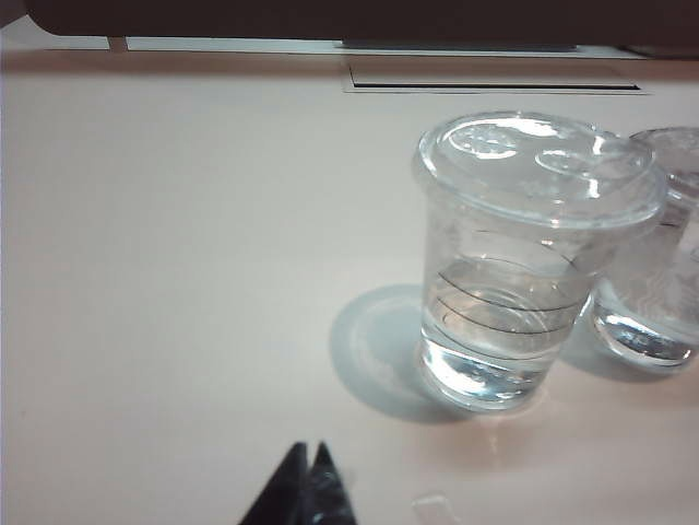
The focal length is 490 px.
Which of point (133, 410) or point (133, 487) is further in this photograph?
point (133, 410)

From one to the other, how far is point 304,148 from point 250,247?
0.551 feet

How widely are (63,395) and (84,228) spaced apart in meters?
0.157

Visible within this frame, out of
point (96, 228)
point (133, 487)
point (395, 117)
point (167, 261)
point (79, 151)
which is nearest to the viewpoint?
point (133, 487)

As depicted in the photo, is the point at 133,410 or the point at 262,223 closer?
the point at 133,410

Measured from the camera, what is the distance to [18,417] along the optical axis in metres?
0.244

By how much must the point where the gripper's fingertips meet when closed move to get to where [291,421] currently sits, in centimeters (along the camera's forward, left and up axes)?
(15.2, 2.4, -4.0)

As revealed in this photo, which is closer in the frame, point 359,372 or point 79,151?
point 359,372

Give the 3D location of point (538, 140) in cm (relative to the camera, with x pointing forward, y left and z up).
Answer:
(21.1, -7.7, 5.2)

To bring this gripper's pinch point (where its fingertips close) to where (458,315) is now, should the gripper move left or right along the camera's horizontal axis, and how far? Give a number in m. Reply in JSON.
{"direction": "right", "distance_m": 0.053}

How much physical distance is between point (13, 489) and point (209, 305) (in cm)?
13.2

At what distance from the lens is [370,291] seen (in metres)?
0.324

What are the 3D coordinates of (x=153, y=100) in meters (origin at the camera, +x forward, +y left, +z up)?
(0.570, 0.235, 0.187)

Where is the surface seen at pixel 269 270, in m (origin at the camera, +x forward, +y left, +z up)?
(0.338, 0.061, -0.005)

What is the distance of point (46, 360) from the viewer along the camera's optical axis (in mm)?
272

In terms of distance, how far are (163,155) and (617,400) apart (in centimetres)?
41.5

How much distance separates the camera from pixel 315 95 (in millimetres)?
603

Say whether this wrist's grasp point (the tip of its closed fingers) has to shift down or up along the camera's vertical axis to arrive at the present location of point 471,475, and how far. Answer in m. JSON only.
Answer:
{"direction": "down", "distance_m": 0.059}

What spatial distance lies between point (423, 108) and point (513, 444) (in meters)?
0.436

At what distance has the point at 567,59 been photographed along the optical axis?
2.514ft

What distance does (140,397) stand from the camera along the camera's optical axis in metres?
0.255

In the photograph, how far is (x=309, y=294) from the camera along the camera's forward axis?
0.320 meters

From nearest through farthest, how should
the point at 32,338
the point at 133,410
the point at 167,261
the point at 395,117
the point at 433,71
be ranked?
the point at 133,410 → the point at 32,338 → the point at 167,261 → the point at 395,117 → the point at 433,71

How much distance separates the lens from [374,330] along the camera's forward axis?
297 millimetres

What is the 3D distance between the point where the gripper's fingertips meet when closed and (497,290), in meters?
0.125

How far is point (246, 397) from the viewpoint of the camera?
0.257 metres

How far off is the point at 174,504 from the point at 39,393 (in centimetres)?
10.1
